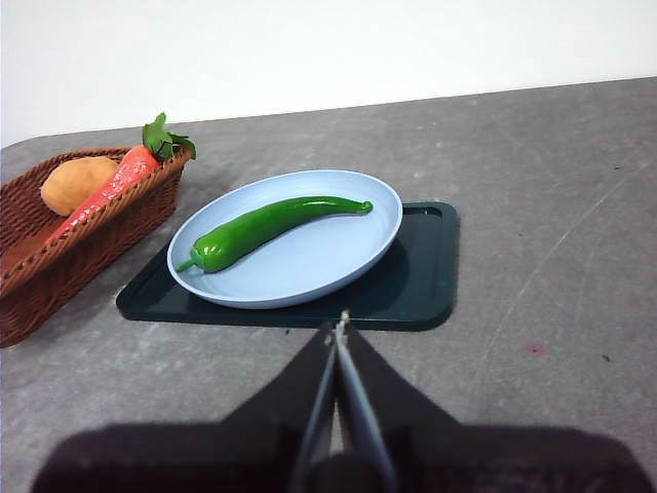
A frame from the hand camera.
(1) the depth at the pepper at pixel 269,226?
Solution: ~0.41 metres.
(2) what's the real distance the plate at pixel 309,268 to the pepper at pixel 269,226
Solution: ~0.06 metres.
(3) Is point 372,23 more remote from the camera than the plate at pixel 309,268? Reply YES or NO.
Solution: YES.
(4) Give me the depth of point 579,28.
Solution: ~0.61 metres.
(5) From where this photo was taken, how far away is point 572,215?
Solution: ~0.38 metres.
